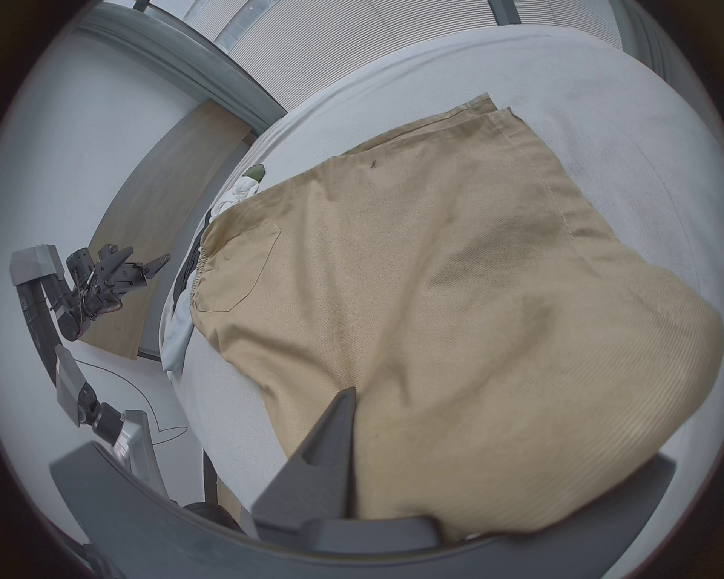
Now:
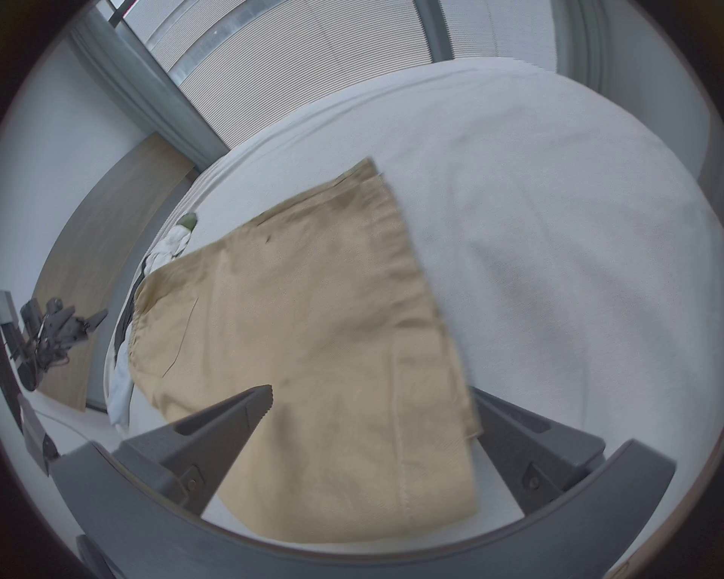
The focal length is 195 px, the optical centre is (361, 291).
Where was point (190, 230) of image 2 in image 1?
[258, 180]
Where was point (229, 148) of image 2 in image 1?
[287, 111]
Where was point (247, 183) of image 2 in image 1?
[325, 129]
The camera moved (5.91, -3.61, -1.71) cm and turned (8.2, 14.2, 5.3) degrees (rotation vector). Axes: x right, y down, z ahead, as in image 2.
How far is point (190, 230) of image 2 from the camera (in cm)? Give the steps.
Same point in image 1: (258, 180)
Lens distortion: too large to triangulate
Estimated depth ≈ 38.9 cm
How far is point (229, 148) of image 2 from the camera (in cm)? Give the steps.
Same point in image 1: (287, 111)
Lens distortion: too large to triangulate
Estimated depth ≈ 91.0 cm
